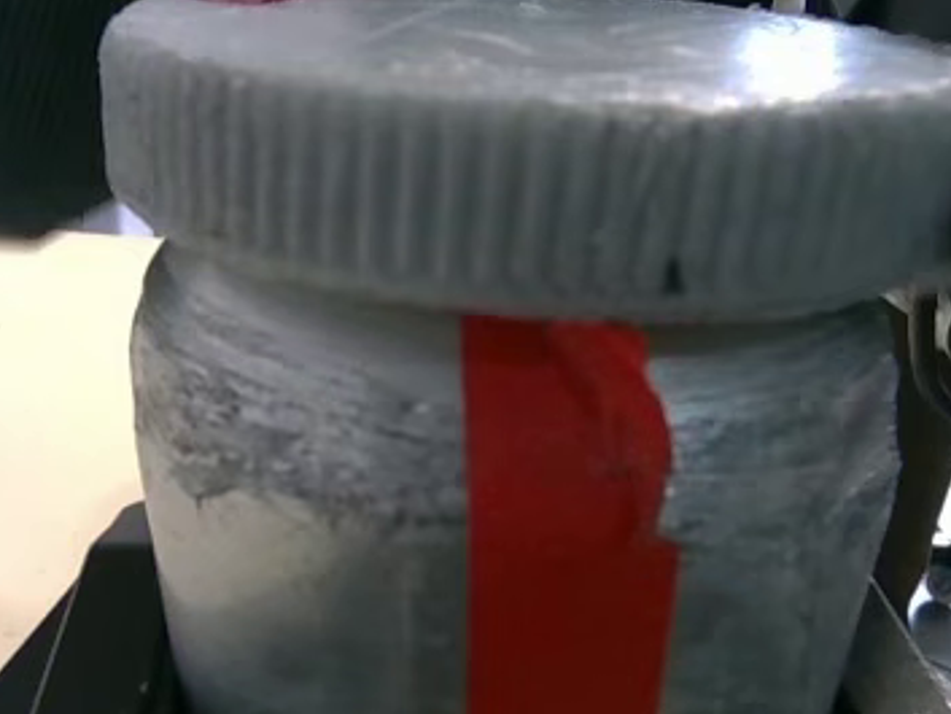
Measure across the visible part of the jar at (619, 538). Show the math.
True size ≈ 4.2 cm
Opposite edges: (154, 538), (879, 538)
Size in the image = 879 - 154 = 725 px
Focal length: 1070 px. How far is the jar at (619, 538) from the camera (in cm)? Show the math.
Depth = focal length * true size / size in the image = 1070 * 4.2 / 725 = 6.2 cm
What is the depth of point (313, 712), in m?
0.060
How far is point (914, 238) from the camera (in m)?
0.056
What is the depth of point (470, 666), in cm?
5.7
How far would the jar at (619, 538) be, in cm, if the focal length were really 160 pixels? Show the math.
Depth = focal length * true size / size in the image = 160 * 4.2 / 725 = 0.9 cm
